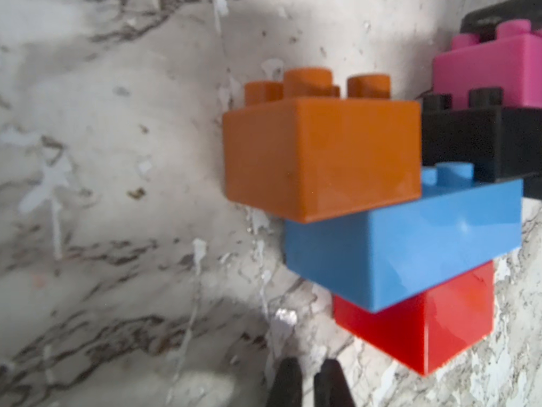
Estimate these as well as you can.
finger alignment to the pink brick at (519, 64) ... 5.4 cm to the right, then 6.9 cm up.
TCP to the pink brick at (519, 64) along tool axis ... 3.0 cm.
